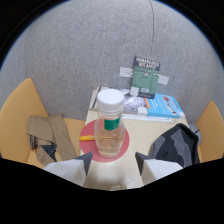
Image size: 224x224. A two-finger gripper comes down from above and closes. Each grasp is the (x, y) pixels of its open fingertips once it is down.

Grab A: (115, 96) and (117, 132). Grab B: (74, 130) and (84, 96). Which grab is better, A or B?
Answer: A

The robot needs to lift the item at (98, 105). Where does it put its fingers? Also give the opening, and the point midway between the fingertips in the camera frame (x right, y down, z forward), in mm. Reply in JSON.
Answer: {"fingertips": [[90, 112], [129, 115]], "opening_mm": 61, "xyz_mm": [-3, 2, 135]}

